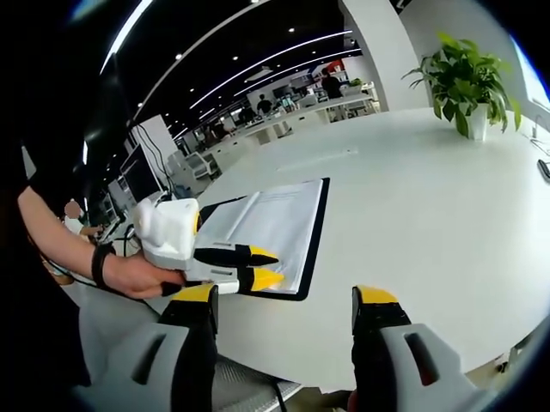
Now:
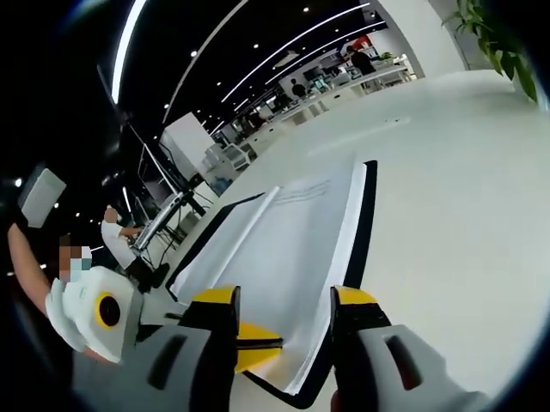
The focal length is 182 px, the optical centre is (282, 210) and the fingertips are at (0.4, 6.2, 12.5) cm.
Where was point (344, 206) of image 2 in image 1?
[312, 206]
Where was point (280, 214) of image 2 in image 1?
[266, 208]
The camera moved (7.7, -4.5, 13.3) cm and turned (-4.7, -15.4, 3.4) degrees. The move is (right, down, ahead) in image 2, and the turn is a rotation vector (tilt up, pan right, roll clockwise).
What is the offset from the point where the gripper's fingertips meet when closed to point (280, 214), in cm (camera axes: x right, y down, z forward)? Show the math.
Same point in image 1: (266, 208)
Lens distortion: small
With the camera's turn undone = (266, 208) rotated by (4.7, 15.4, -3.4) degrees = (315, 192)
Shift in x = 315 − 280 = 35 px
Pixels from centre = 315 − 282 = 33 px
Depth = (focal length × move right − pixels from centre × move ahead) / shift = (182 × 7.7 − 33 × 13.3) / 35 = (1401.4 − 438.9) / 35 = 962.5 / 35 = 27.5 cm
Right of the camera = (x − centre x) × depth / focal length = (280 − 282) × 27.5 / 182 = -0.3 cm
Down from the camera = (y − centre y) × depth / focal length = (214 − 210) × 27.5 / 182 = 0.6 cm
From the fingertips = (right, down, depth) − fingertips = (-0.3, 0.6, 27.5) − (0.4, 6.2, 12.5) = (-0.7, -5.6, 15.0) cm
Would the fingertips close on that exact spot? no
